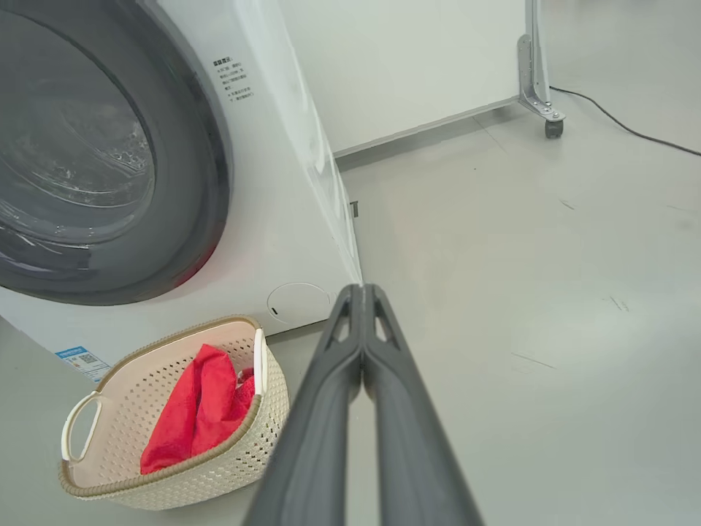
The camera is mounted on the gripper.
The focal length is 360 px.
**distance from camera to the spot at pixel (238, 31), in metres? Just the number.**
0.351

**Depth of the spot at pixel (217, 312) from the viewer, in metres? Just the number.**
0.594

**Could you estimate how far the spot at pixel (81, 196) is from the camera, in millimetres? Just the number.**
485

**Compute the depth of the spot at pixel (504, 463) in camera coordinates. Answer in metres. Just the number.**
0.419

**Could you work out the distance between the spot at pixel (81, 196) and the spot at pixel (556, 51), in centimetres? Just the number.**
163.8

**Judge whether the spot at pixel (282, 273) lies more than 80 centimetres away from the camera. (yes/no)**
no

